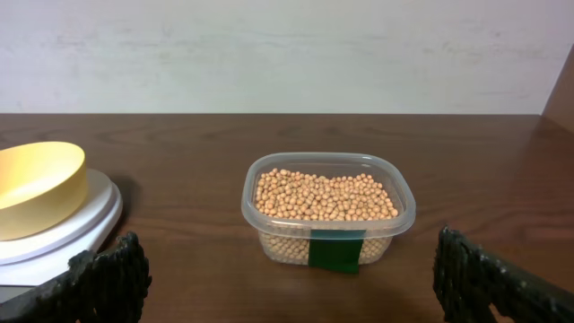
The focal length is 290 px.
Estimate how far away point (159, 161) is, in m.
0.458
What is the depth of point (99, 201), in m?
0.314
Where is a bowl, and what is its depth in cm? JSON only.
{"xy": [42, 166], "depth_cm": 33.0}
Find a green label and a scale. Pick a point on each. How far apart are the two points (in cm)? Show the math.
Green label: pixel (334, 254), depth ≈ 26.6 cm
Scale: pixel (37, 255), depth ≈ 26.4 cm
Gap across the image ≈ 27.2 cm
Depth gap = 26.6 - 26.4 = 0.2 cm
Straight-line distance = sqrt(gap across the image^2 + depth gap^2) = sqrt(27.2^2 + 0.2^2) = 27.2 cm
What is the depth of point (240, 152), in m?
0.482
